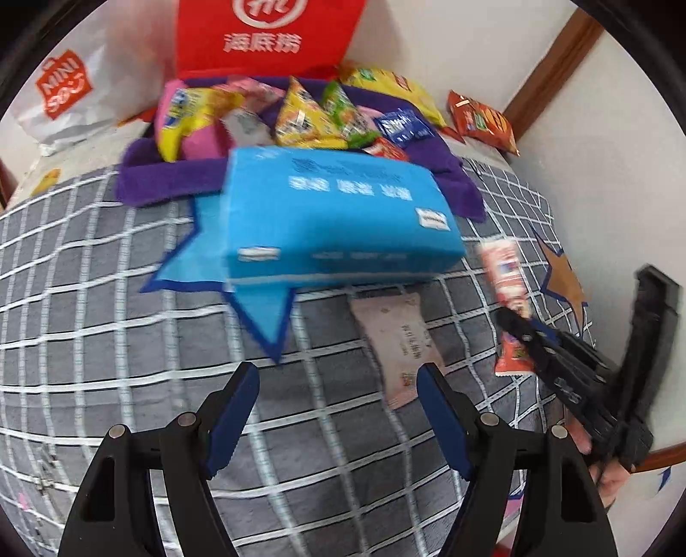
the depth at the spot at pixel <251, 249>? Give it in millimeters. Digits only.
123

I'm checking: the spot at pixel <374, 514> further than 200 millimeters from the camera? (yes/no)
No

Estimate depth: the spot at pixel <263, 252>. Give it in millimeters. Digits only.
126

